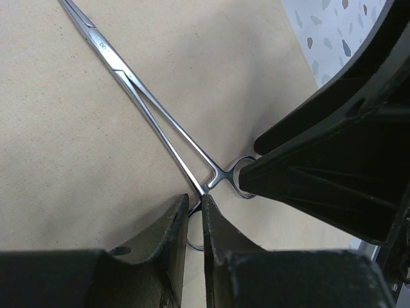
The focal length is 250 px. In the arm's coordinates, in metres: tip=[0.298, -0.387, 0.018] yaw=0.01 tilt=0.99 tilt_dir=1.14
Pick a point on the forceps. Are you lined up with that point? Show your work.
Forceps: pixel (115, 61)
Spot straight below the gripper: (190, 195)
Offset right in the picture ≈ -0.046 m
Offset up in the picture ≈ 0.072 m
Picture right, in the arm's axes = (cos(yaw), sin(yaw)) = (cos(0.01), sin(0.01)) = (1.000, 0.010)
Picture up, in the arm's axes = (-sin(yaw), cos(yaw)) = (-0.010, 1.000)
Move = offset right × picture right + offset up × picture up = -0.046 × (1.000, 0.010) + 0.072 × (-0.010, 1.000) = (-0.047, 0.072) m
Target = tip + move = (0.298, -0.387) + (-0.047, 0.072) = (0.251, -0.315) m
Distance to move = √((-0.047)² + 0.072²) = 0.086 m
Lined up (within 0.02 m)? 0.086 ≥ 0.02, so no
